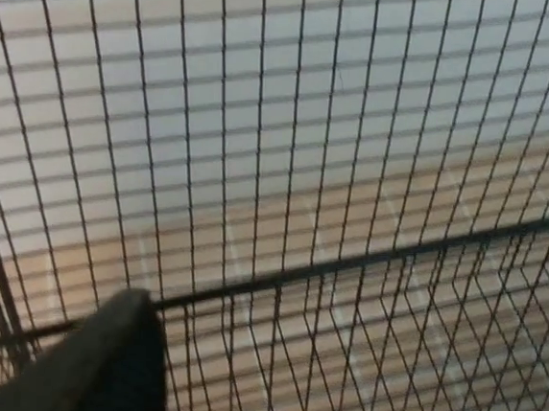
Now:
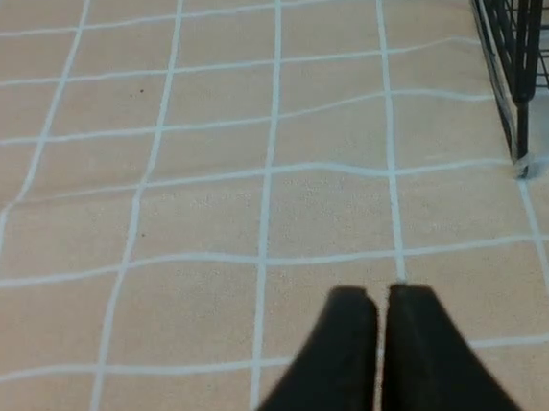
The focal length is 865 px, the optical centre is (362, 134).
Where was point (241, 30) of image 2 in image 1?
out of view
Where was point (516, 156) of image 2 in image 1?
out of view
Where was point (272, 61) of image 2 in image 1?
out of view
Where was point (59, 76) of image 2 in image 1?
out of view
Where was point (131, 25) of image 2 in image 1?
out of view
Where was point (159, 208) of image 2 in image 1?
out of view
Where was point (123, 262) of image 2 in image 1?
out of view
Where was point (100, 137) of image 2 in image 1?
out of view
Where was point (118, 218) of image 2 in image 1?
out of view
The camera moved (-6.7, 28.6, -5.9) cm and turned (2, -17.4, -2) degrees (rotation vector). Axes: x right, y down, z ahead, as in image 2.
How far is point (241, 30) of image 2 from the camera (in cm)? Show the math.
Match in image 1: out of view, so can't triangulate
Estimated depth ≈ 41.2 cm
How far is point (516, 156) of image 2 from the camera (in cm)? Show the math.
Match in image 1: out of view, so can't triangulate
Estimated depth ≈ 32.5 cm
